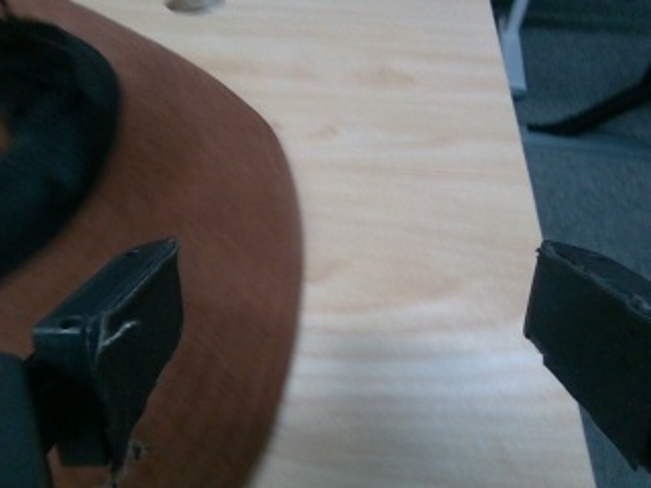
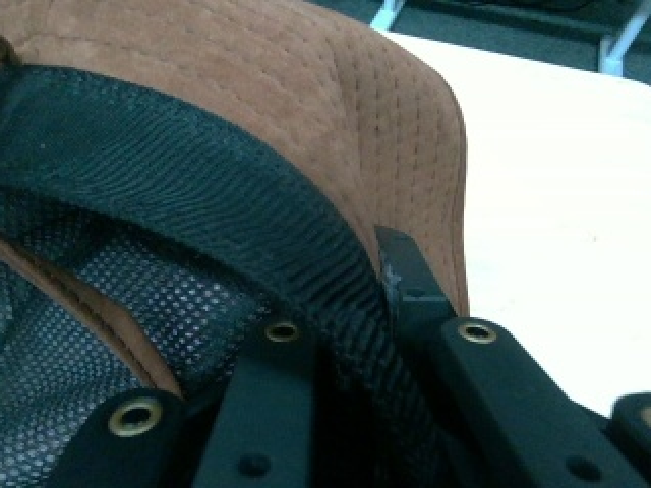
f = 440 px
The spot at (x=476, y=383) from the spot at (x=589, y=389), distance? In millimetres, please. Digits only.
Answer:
202
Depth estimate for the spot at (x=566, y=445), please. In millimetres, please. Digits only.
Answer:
51
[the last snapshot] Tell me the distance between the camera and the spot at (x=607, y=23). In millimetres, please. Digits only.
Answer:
1623
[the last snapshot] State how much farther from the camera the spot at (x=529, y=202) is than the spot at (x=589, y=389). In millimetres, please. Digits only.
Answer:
70
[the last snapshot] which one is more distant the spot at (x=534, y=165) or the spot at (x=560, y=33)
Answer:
spot at (x=560, y=33)
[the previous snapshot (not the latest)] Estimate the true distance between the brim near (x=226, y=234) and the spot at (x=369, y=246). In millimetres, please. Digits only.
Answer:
66
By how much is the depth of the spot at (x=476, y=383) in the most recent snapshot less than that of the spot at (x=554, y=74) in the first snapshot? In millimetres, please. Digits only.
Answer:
1388
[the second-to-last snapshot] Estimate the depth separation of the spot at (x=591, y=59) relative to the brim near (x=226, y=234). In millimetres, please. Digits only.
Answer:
1311
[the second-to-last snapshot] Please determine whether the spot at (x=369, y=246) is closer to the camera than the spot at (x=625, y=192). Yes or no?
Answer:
yes
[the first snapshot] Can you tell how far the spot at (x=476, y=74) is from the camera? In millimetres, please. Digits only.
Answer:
304
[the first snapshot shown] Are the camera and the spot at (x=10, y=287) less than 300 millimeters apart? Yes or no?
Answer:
yes
